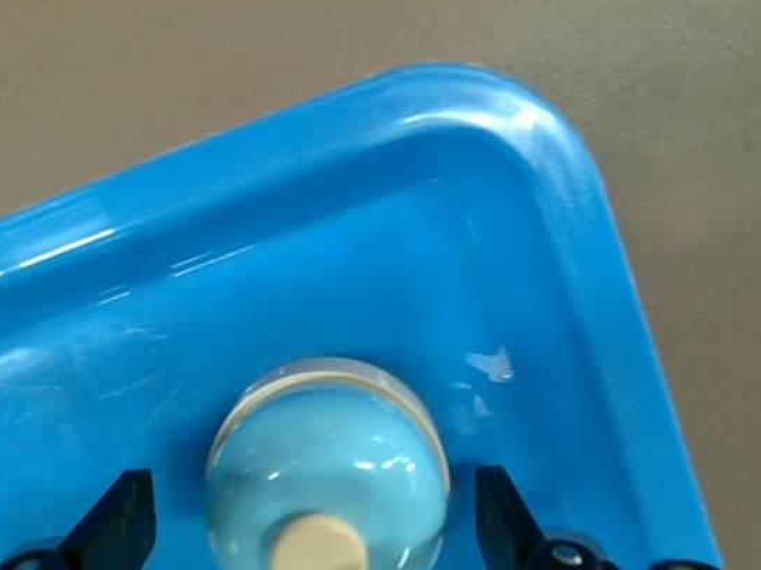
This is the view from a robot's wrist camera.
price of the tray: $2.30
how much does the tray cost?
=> $2.30
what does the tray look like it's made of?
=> shiny plastic
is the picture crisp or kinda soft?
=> a bit soft and blurry
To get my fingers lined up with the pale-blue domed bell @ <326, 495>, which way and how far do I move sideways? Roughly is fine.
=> Right 5 mm.
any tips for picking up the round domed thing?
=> grip gently around its sides
